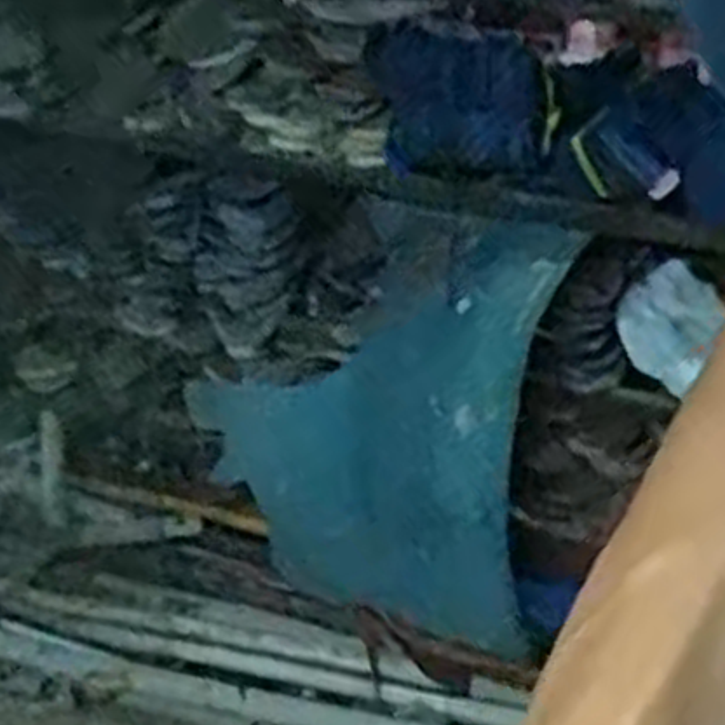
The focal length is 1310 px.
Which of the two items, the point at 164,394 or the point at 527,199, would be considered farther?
the point at 164,394

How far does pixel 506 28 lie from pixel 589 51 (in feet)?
0.359

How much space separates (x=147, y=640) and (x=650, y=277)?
829 mm

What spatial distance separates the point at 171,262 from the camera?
1728 mm

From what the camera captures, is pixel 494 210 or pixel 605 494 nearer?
pixel 494 210

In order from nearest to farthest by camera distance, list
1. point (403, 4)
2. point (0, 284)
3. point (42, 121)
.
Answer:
1. point (403, 4)
2. point (42, 121)
3. point (0, 284)

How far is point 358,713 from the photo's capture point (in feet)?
5.488

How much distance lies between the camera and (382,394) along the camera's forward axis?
160.9 centimetres

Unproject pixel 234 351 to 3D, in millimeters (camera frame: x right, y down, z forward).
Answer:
(-172, -14, 1768)

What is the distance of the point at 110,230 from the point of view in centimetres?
172.8

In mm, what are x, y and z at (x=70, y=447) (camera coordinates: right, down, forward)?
(-413, 121, 1859)

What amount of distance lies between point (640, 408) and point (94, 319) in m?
0.749

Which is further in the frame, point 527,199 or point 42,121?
point 42,121

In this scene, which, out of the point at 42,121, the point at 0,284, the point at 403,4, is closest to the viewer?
the point at 403,4

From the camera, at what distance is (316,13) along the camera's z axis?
4.937 feet

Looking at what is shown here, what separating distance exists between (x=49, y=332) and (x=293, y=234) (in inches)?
16.20

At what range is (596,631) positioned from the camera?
350 mm

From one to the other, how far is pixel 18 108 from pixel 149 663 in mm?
738

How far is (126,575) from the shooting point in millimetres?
1833

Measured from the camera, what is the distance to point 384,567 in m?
1.649

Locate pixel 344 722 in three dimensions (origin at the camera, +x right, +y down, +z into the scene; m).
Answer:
(-0.024, 0.465, 1.667)

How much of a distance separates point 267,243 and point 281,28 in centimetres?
27.2

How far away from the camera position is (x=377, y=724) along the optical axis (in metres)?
1.655
